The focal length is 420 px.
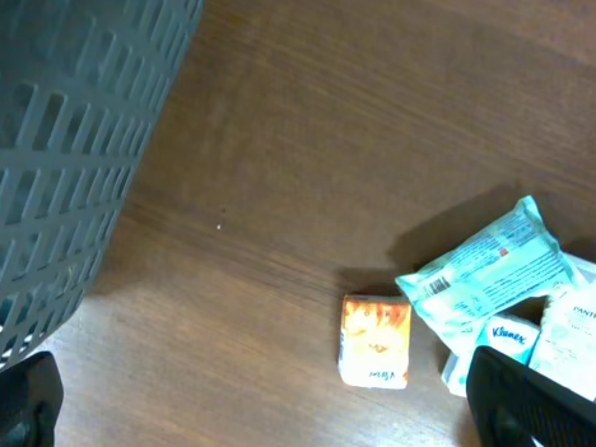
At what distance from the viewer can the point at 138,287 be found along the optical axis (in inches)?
14.91

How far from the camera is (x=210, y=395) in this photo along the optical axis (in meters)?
0.386

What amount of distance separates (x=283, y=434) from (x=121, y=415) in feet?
0.523

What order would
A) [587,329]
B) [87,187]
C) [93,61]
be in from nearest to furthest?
1. [93,61]
2. [87,187]
3. [587,329]

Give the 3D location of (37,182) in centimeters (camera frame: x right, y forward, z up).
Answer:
(-12.7, 19.2, 2.0)

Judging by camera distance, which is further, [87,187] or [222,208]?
[222,208]

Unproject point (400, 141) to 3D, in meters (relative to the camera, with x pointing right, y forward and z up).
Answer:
(0.087, 0.361, 0.070)

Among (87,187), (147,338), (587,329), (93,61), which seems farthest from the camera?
(147,338)

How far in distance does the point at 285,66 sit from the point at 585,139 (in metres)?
0.256

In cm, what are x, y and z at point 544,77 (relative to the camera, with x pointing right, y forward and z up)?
(20.2, 35.4, 12.0)

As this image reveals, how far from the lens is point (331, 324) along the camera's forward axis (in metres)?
0.376

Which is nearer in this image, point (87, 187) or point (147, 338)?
point (87, 187)

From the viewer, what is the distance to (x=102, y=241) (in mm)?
351

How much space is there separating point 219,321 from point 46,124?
244mm

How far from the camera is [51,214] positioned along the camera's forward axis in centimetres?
22.3

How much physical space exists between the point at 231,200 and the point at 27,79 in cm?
22.5

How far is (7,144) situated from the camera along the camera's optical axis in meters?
0.158

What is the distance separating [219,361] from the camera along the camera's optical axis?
382mm

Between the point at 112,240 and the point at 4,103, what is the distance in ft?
0.811

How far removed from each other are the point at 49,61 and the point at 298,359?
1.010 ft

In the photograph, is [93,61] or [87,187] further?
[87,187]

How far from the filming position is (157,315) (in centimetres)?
38.0

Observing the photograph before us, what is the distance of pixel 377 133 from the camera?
0.361 metres
